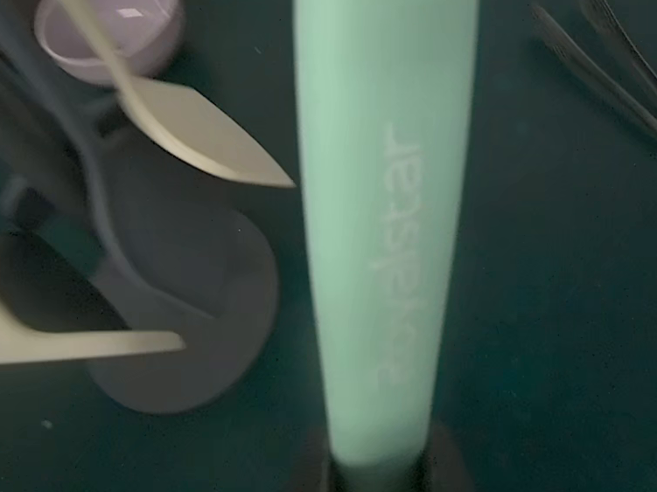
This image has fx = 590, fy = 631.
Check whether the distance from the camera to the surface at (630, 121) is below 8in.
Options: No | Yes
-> No
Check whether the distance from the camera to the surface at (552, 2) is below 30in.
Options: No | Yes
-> Yes
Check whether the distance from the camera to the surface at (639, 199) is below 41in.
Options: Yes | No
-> Yes
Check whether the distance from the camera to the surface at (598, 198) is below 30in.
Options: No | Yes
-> Yes
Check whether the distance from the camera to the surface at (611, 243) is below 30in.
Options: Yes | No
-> Yes
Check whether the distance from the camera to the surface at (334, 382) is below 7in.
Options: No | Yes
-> Yes
